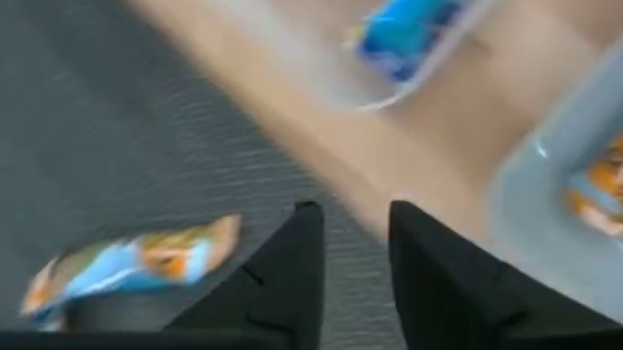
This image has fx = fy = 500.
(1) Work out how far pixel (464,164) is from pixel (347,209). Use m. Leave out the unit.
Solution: 0.064
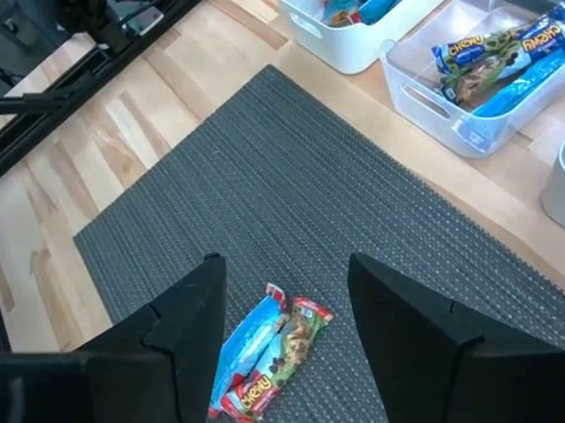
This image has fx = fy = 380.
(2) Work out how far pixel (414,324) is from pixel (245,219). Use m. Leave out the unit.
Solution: 0.367
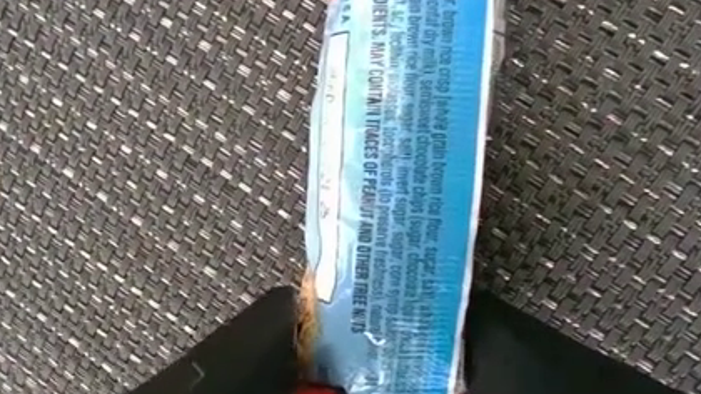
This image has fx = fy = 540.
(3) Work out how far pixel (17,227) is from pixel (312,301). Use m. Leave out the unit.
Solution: 0.084
